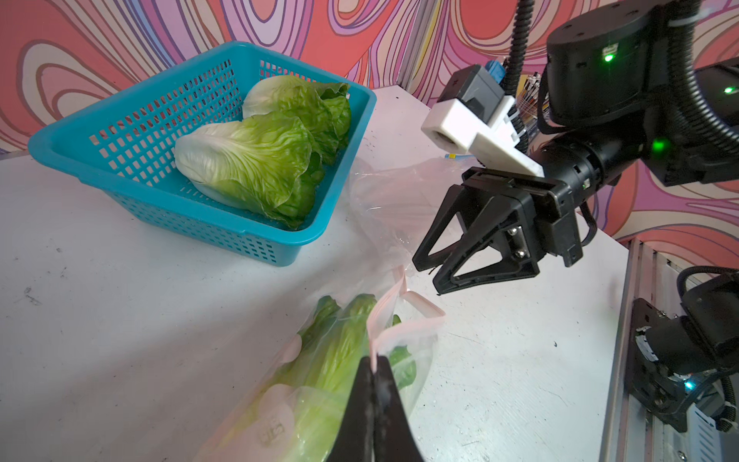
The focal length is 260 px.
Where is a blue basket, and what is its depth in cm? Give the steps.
Pixel: (109, 145)
Edge pixels: (106, 98), (342, 185)
Apparent size = sqrt((342 - 106)^2 + (185 - 98)^2) = 252 px
True size ≈ 26.2 cm
Distance from the camera = focal length * true size / apparent size = 260 * 26.2 / 252 = 27.0 cm
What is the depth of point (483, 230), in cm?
18.9
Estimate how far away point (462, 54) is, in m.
0.699
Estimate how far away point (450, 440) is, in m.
0.259
